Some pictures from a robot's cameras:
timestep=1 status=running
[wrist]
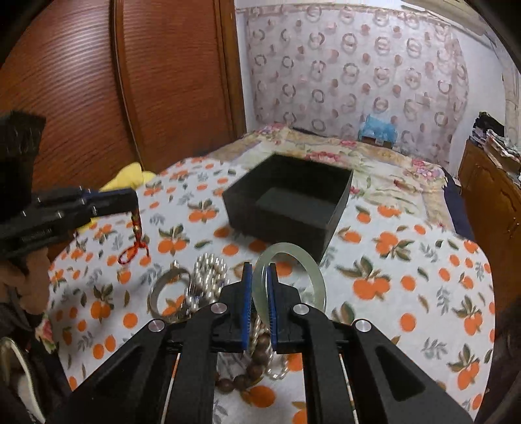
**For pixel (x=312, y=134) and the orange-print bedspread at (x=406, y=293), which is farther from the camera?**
The more distant is pixel (x=312, y=134).

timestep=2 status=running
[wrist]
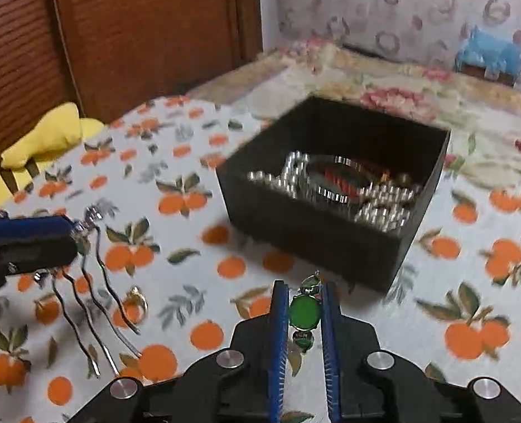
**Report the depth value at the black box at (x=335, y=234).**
The black box at (x=335, y=234) sits about 19.4 centimeters away.

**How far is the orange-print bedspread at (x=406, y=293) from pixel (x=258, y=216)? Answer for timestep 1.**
My estimate is 19.1 centimeters.

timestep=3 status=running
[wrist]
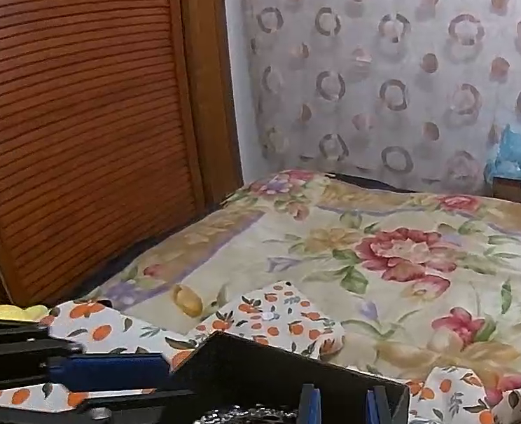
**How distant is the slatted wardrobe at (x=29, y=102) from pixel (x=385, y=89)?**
Around 154.6 centimeters, point to point.

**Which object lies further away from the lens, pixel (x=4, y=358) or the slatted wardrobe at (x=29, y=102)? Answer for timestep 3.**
The slatted wardrobe at (x=29, y=102) is farther.

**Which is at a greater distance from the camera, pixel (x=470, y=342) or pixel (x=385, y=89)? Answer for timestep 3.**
It would be pixel (x=385, y=89).

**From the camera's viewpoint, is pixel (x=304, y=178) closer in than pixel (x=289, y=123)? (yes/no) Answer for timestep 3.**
yes

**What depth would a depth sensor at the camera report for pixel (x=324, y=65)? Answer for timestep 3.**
203.9 centimeters from the camera.

